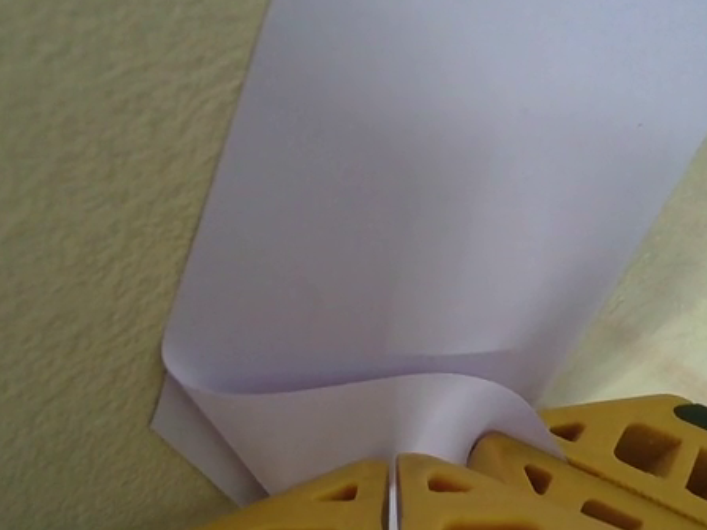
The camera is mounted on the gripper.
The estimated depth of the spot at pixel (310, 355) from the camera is 3.1 inches.
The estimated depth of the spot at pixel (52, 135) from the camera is 1.7 inches.
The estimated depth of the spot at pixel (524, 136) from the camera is 3.3 inches.
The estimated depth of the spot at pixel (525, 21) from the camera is 2.8 inches.
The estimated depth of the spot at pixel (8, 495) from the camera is 2.3 inches.
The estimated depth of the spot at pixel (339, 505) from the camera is 3.0 inches.
